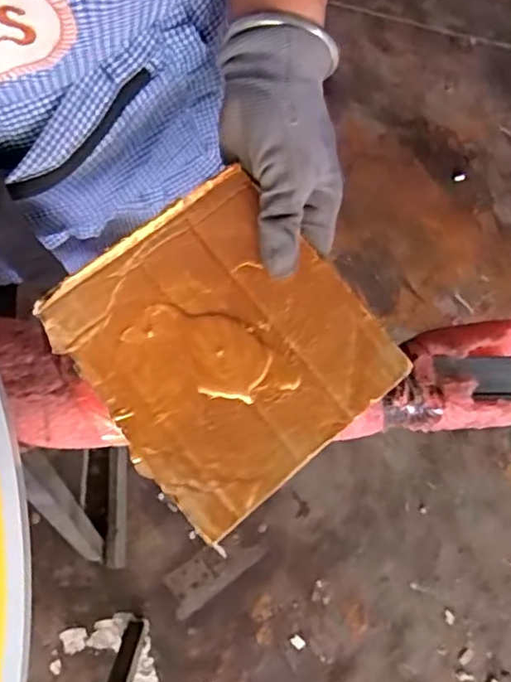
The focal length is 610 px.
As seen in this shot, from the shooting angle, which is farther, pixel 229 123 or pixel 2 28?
pixel 229 123

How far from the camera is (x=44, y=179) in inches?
14.08

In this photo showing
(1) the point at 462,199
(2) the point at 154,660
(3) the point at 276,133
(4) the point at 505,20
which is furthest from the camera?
(4) the point at 505,20

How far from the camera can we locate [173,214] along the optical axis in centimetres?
35.4

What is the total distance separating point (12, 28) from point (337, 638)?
48.48 inches

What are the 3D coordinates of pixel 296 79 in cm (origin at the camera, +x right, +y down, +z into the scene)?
(2.2, -14.3, 32.5)

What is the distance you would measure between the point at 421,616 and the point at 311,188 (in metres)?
1.146

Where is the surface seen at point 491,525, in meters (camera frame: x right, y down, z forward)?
(0.473, 0.369, 1.336)

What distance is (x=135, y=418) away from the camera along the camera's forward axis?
13.09 inches

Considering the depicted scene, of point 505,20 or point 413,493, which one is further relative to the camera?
point 505,20

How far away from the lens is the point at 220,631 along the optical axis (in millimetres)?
1184

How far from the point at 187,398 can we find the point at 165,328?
0.134 feet

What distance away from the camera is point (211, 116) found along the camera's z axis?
1.497 feet

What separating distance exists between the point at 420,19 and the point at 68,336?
1601 millimetres

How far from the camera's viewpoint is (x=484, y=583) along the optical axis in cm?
132.3

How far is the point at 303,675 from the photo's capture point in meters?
1.211

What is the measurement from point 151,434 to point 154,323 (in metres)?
0.061

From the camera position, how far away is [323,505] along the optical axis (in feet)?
4.184

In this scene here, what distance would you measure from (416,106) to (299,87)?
136.0cm

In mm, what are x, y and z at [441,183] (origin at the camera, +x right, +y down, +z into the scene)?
(447, -385, 1502)

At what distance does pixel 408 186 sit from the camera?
151.6 centimetres

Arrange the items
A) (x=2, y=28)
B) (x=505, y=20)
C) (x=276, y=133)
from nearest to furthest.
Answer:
(x=2, y=28), (x=276, y=133), (x=505, y=20)
